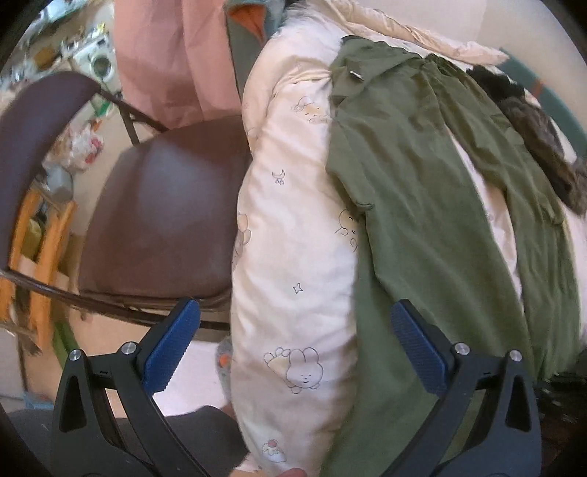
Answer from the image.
**Question:** please estimate depth for the point at (x=269, y=89)
(Unit: centimetres) Just the number.
**Answer:** 31

**Question:** quick q: the point at (x=468, y=248) farther from cam than the point at (x=214, y=256)?
**Answer:** No.

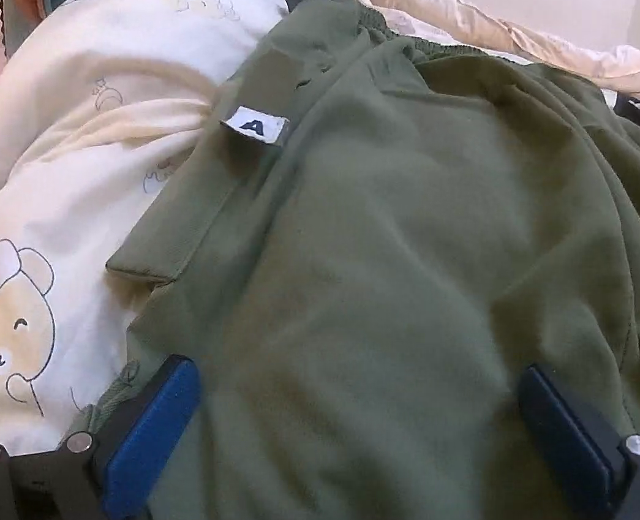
**Question:** please estimate depth for the point at (x=500, y=365)
(Unit: centimetres) Just the number.
**Answer:** 10

**Question:** quick q: the point at (x=173, y=104) farther from cam than the point at (x=285, y=231)?
**Answer:** Yes.

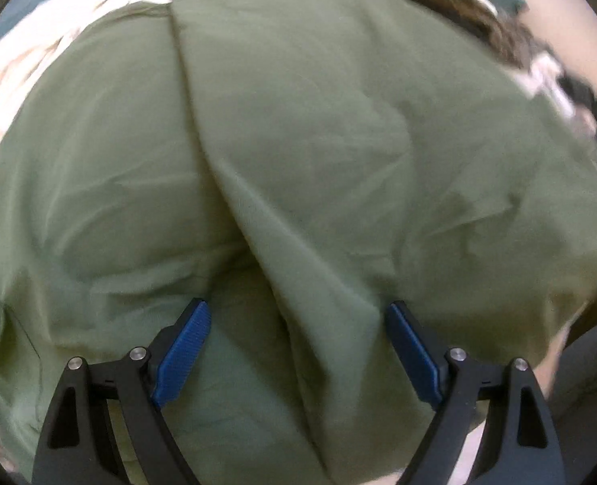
**Question:** please estimate depth for the point at (x=394, y=284)
(Unit: centimetres) Just the number.
**Answer:** 11

**Question:** quick q: the point at (x=433, y=110) farther from cam than the point at (x=358, y=446)?
**Answer:** Yes.

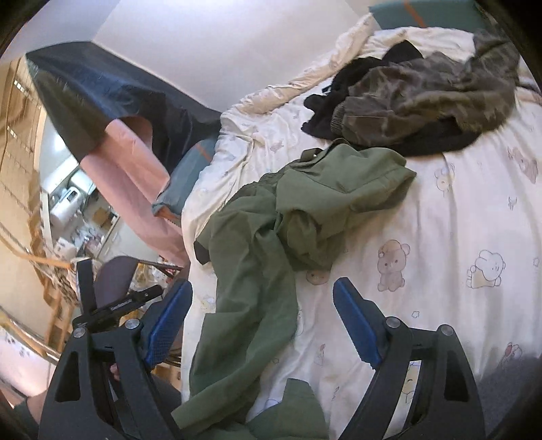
**Question:** please estimate depth for the point at (x=362, y=70)
(Unit: centimetres) Just the number.
**Answer:** 41

**Question:** quick q: the point at (x=404, y=124) farther from cam than the point at (x=106, y=234)?
**Answer:** No.

